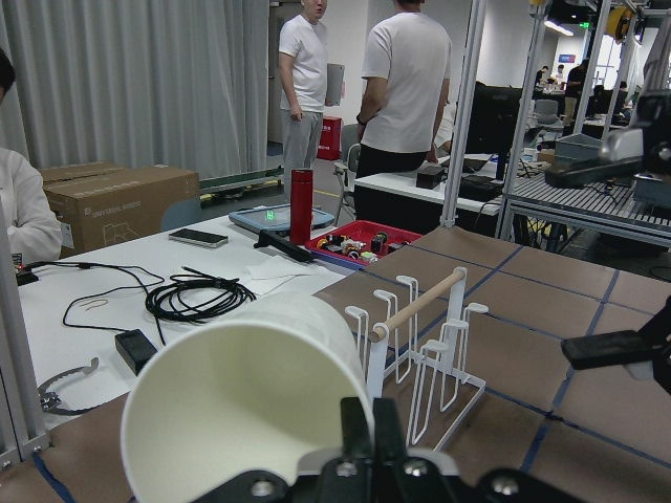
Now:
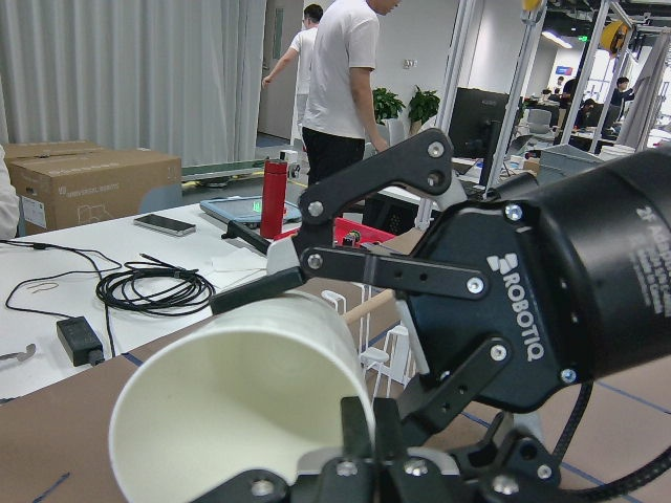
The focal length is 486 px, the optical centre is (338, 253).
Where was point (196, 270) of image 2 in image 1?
[236, 280]
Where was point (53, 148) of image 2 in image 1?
[75, 170]
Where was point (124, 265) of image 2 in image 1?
[168, 279]
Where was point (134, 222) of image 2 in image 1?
[169, 237]
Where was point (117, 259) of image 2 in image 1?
[159, 273]
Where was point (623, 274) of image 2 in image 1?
out of view
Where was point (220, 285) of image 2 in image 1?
[260, 292]
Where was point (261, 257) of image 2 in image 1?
[295, 263]
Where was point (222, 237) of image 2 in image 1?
[255, 246]
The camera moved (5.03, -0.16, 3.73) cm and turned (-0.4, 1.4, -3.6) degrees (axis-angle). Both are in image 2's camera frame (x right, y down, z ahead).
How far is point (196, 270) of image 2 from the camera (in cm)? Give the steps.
Match in image 1: (236, 280)
Lens distortion: small
Without the rotation = (236, 280) rotated by (0.4, -1.4, 3.6) degrees = (222, 270)
Parallax in x = 222 − 196 = 26 px
Pixels from centre = 222 − 338 = -116 px
Depth = (focal length × move right − pixels from centre × move ahead) / parallax = (486 × 5.03 − (-116) × 3.73) / 26 = (2444.58 − (-432.68)) / 26 = 2877.26 / 26 = 110.7 cm
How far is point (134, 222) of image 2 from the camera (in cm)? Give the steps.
Match in image 1: (169, 237)
Lens distortion: small
Without the rotation = (169, 237) rotated by (0.4, -1.4, 3.6) degrees = (157, 222)
Parallax in x = 157 − 134 = 23 px
Pixels from centre = 157 − 338 = -181 px
Depth = (focal length × move right − pixels from centre × move ahead) / parallax = (486 × 5.03 − (-181) × 3.73) / 23 = (2444.58 − (-675.13)) / 23 = 3119.71 / 23 = 135.6 cm
